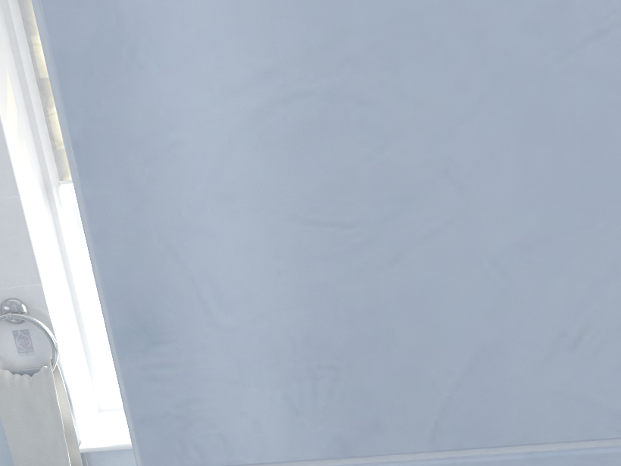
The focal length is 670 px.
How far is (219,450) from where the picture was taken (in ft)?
0.79

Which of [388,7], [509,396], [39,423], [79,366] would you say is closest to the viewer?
[388,7]

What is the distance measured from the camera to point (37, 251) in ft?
7.76

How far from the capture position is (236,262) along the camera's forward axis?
218 mm

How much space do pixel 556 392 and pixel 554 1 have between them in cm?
13

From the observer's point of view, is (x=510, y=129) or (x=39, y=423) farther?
(x=39, y=423)

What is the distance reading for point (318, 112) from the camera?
0.20m

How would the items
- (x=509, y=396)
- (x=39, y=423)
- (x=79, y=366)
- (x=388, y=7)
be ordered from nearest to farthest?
(x=388, y=7) → (x=509, y=396) → (x=39, y=423) → (x=79, y=366)

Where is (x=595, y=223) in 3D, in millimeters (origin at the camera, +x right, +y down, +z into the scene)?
(88, -3, 212)

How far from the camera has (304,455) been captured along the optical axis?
0.24 meters

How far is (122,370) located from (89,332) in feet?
8.44

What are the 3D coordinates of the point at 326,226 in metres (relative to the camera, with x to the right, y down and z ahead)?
(0.00, 0.00, 0.21)

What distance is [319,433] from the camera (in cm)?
24

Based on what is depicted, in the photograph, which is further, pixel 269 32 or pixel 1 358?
pixel 1 358

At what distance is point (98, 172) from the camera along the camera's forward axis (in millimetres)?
209

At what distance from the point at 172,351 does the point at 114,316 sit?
0.07 feet

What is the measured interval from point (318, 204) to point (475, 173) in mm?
49

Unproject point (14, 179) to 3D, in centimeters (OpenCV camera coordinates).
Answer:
(-101, -18, 226)

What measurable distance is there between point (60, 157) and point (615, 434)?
242cm

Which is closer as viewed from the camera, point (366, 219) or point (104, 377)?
point (366, 219)

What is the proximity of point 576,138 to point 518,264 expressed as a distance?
0.14 ft

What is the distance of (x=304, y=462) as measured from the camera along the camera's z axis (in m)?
0.24

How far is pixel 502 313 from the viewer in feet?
0.73
